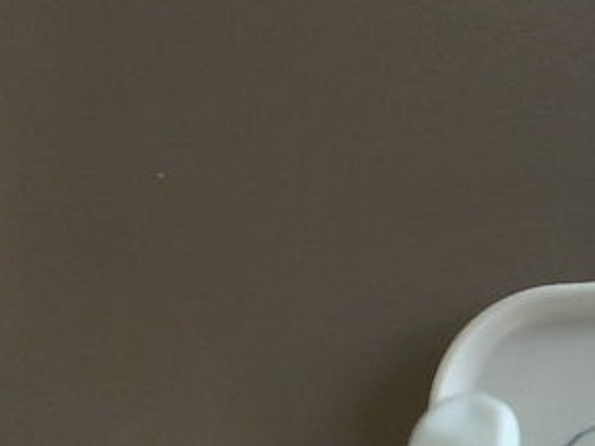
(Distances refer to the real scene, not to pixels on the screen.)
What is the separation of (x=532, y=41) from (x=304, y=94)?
63mm

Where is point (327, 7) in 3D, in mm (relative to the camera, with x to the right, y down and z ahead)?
(8, -60, 265)

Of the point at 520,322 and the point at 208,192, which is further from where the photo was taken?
the point at 208,192

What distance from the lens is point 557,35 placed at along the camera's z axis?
0.822 feet

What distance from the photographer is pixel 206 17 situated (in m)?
0.272

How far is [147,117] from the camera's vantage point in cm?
27.4

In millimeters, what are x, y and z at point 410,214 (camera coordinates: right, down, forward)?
(31, -2, 255)

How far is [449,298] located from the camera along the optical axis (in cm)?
25.0

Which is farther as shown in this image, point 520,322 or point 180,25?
point 180,25

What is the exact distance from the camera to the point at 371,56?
0.856 ft

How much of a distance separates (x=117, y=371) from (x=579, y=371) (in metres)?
0.128

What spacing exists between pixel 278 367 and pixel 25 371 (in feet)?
0.247

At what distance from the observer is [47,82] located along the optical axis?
281mm

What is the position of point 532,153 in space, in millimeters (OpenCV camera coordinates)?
(62, -18, 249)

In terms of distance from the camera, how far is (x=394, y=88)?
25.9 cm

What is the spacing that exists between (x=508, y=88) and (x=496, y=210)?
0.108ft

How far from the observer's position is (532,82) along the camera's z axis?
0.251 meters

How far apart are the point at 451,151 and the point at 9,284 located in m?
0.133

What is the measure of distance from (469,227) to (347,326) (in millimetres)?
43

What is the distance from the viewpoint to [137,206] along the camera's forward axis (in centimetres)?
27.2
